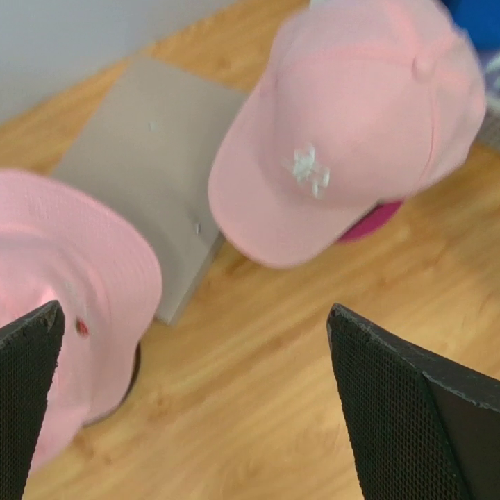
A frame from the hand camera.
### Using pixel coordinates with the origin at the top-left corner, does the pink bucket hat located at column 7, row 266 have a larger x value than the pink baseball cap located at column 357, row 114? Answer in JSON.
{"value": "no"}

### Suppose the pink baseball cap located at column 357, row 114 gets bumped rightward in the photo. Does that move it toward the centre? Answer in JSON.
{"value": "no"}

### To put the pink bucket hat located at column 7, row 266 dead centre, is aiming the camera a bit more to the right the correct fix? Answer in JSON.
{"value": "no"}

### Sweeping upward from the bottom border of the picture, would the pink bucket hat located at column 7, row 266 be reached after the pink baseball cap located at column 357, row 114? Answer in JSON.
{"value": "no"}

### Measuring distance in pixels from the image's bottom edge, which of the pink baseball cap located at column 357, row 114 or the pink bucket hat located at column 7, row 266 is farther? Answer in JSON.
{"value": "the pink baseball cap"}

